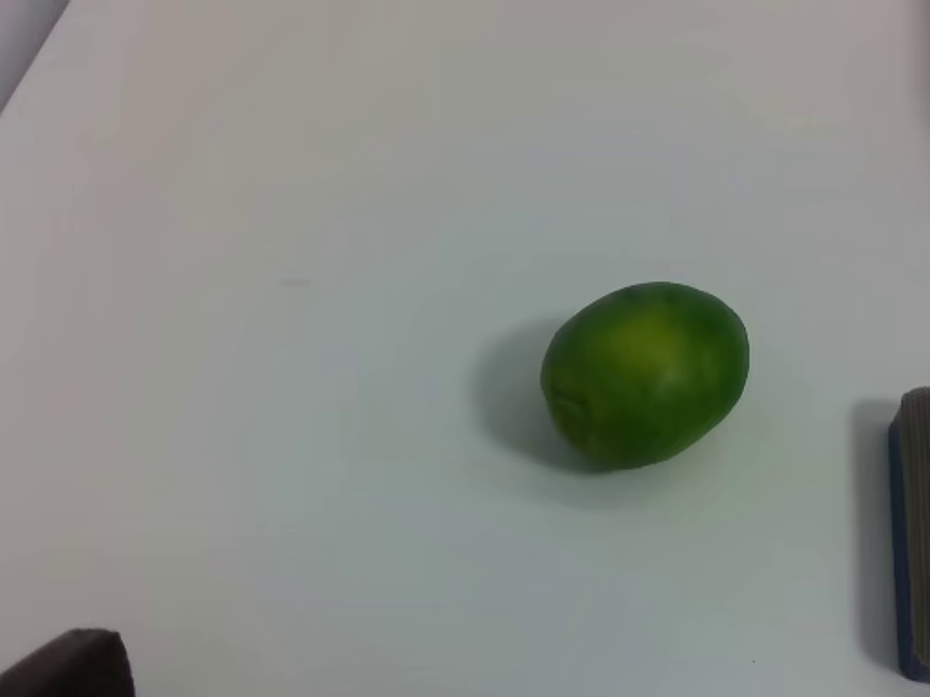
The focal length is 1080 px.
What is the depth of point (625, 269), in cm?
36.0
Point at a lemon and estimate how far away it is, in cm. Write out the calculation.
Pixel: (645, 374)
Edges: (560, 430), (732, 310)
Size in pixels = √((732 − 560)² + (430 − 310)²) = 210 px
Actual size ≈ 5.6 cm
Distance from the camera = focal length × actual size / size in pixels = 1080 × 5.6 / 210 = 28.8 cm
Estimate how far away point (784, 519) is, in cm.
31.0
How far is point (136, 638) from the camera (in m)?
0.296
